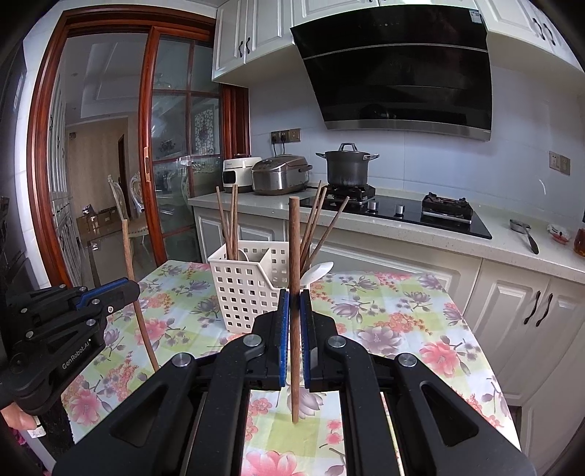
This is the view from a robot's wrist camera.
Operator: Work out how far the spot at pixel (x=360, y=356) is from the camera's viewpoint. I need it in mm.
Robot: 69 mm.
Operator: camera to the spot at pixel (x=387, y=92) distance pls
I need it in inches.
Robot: 32.6 in.
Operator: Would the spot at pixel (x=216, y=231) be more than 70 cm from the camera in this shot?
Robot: Yep.
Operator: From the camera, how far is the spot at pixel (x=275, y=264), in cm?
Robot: 39.2 cm.
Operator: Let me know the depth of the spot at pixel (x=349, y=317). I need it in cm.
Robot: 40.9 cm.
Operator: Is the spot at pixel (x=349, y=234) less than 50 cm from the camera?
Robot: Nope.
